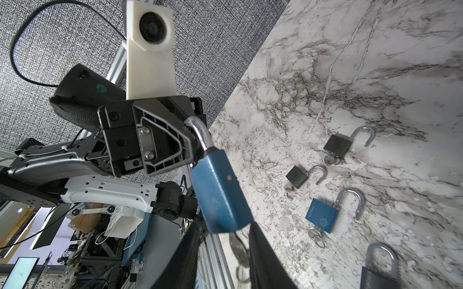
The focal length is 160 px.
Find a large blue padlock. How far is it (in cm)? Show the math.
Pixel: (227, 214)
Opposite edges: (192, 116), (233, 231)
Apparent size = sqrt((233 - 192)^2 + (231 - 116)^2) = 122 px
Real size: about 6.7 cm
Distance = focal length * real size / apparent size = 160 * 6.7 / 122 = 8.8 cm
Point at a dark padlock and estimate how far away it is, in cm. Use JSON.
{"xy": [373, 280], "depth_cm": 18.5}
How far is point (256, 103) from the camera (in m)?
0.512
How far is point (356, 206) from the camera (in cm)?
23.0
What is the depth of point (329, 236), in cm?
24.1
